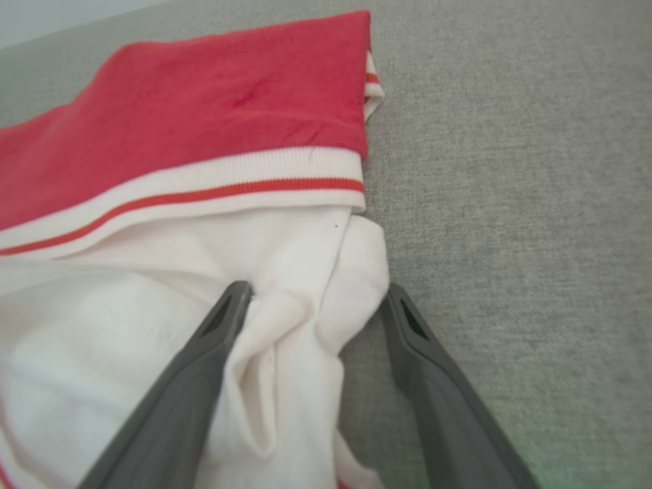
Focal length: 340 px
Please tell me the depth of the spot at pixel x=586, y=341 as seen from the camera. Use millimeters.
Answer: 79 mm from the camera.
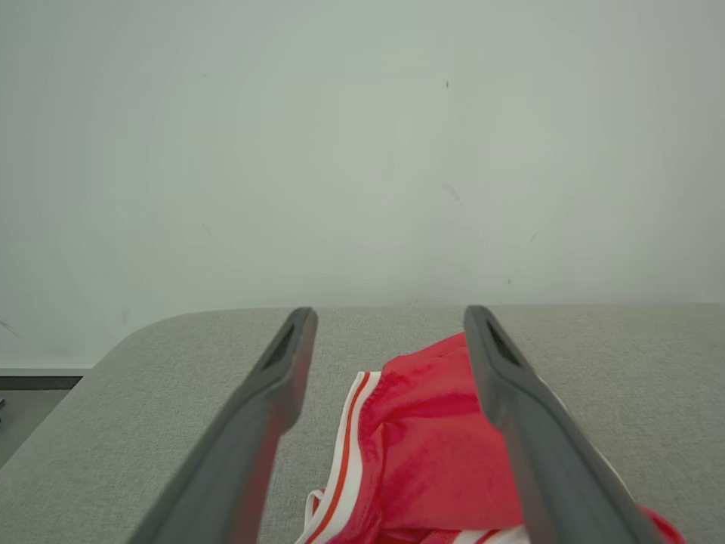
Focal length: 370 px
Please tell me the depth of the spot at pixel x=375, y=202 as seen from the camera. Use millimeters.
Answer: 640 mm from the camera.
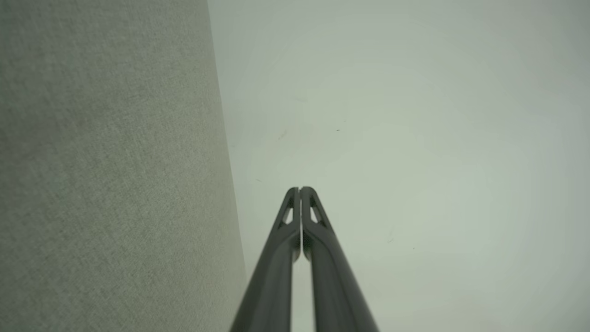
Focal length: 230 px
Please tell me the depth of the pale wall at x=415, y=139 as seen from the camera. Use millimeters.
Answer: 674 mm from the camera.
